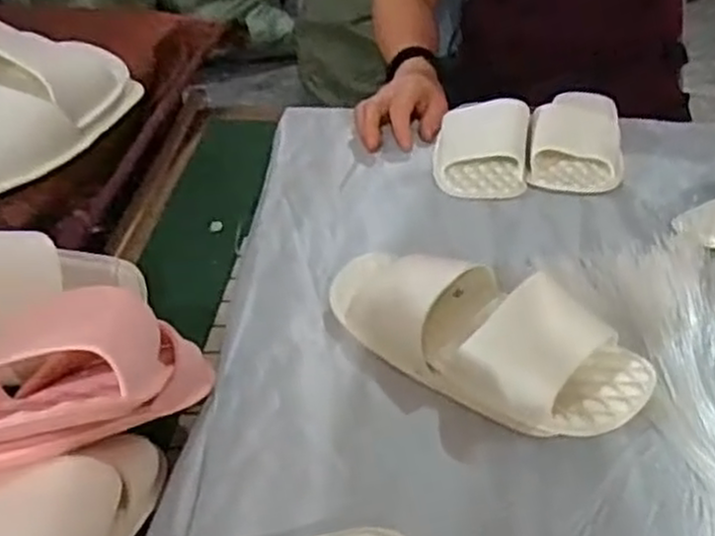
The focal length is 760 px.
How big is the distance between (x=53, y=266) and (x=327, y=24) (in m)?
1.633

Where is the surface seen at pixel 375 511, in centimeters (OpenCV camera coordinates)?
(1.2, 15.3, 46.9)

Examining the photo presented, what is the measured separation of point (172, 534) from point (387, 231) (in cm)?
34.5

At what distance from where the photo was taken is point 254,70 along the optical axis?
2.648 meters

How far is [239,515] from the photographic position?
473 millimetres

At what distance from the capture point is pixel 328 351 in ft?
1.931

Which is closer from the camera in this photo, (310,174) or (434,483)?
(434,483)

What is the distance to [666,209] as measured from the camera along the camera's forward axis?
72.2 cm

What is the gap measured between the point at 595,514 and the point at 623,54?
2.579 ft

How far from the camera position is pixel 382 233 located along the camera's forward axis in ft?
2.339

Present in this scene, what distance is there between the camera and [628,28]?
1.022m

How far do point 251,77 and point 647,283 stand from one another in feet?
7.208

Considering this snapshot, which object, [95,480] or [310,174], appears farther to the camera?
[310,174]

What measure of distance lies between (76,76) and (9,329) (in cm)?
28.2

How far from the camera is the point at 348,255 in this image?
691 millimetres

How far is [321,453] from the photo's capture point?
1.683 feet

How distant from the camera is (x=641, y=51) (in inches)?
40.64

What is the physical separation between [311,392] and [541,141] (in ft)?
1.292

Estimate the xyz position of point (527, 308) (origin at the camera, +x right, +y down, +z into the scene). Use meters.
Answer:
(0.116, 0.027, 0.501)

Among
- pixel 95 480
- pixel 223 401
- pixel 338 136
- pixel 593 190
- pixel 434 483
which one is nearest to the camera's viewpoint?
pixel 95 480

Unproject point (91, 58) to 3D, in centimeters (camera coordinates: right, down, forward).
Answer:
(-21.3, -17.1, 70.1)

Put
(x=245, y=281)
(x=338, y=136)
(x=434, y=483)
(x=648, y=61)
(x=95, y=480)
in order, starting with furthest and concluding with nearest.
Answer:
(x=648, y=61), (x=338, y=136), (x=245, y=281), (x=434, y=483), (x=95, y=480)

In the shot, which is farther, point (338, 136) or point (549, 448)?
point (338, 136)
